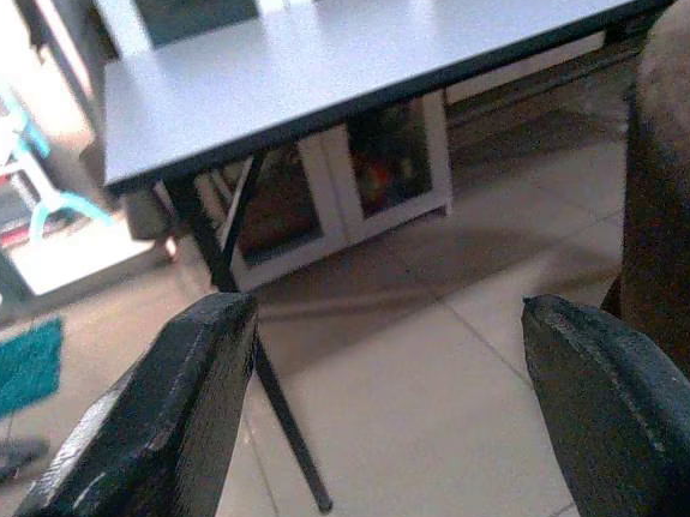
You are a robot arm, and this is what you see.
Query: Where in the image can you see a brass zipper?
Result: I don't see a brass zipper.
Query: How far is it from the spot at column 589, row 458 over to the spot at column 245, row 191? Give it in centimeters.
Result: The distance is about 60.3 cm.
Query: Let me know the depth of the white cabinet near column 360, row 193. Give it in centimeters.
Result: Its depth is about 132.6 cm.
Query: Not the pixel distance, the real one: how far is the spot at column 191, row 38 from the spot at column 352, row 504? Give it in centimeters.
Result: It's about 90.4 cm.
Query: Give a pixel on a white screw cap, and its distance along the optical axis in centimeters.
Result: I can't find the white screw cap in this picture.
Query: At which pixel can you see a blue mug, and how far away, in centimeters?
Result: I can't find the blue mug in this picture.
